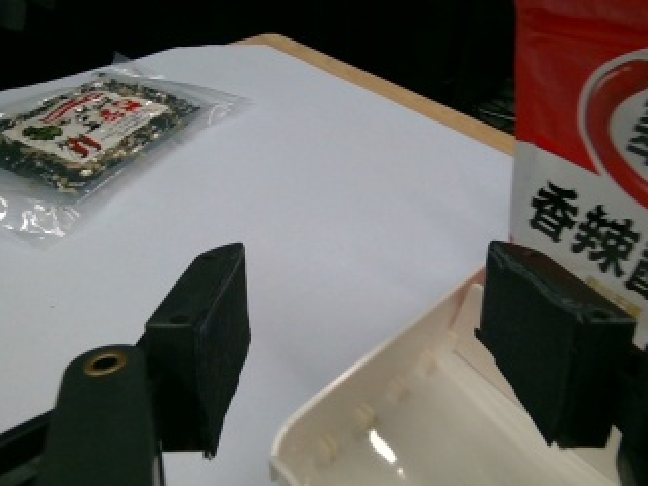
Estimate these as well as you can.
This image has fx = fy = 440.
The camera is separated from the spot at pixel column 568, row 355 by 71 mm.
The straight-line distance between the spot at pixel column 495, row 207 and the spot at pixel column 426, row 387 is 192 mm.
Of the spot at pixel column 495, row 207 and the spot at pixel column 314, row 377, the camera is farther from the spot at pixel column 495, row 207.
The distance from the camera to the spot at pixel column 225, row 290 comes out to 82 mm.
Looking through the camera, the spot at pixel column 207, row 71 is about 562 mm away.
